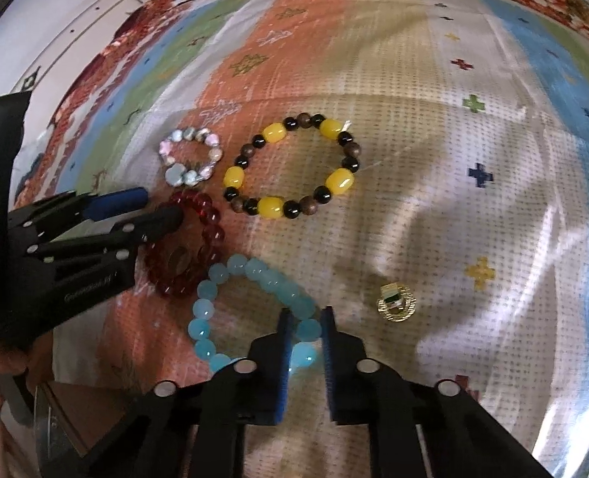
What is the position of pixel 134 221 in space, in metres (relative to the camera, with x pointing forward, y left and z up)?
(0.134, 0.095, 0.012)

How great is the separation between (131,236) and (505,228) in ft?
0.650

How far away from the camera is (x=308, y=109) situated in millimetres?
164

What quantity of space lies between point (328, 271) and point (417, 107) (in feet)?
0.391

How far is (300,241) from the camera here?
5.25 inches

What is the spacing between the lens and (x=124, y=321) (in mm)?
149

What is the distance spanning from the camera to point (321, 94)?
16.6 cm

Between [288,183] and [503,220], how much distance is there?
121mm

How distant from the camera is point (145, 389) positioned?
0.423 ft

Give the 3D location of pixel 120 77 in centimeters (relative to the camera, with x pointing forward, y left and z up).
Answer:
(35.6, 34.8, 32.4)

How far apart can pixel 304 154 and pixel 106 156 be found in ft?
0.795

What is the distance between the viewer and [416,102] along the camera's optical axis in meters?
0.141

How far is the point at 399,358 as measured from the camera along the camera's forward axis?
99mm

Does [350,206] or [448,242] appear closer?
[448,242]

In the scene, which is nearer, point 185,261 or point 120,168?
point 185,261

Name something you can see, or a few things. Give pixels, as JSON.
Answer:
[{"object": "light blue bracelet", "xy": [244, 271]}]

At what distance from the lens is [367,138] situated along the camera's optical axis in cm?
14.2

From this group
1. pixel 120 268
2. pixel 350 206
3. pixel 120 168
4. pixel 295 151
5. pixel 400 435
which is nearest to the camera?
pixel 400 435
